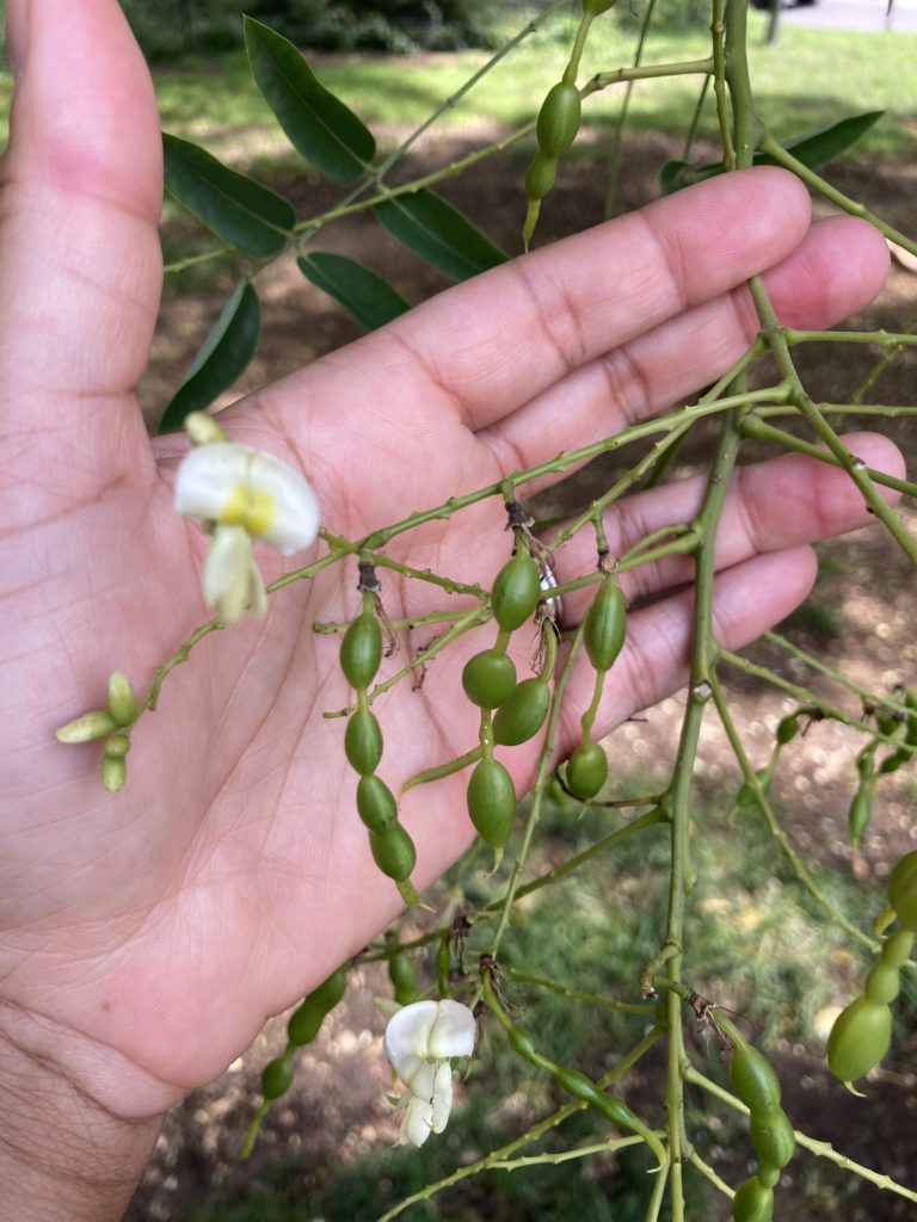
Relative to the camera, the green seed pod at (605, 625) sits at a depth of 0.297 m.
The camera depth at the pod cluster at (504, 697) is 0.282 m.
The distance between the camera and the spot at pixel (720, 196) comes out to 0.357 m.
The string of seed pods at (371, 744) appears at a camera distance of 0.274 m.
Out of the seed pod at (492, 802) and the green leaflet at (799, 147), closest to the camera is the seed pod.
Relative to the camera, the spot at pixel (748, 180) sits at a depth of 0.354 m.
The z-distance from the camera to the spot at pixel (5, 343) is 0.300 m.
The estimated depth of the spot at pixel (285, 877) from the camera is 0.360 m.
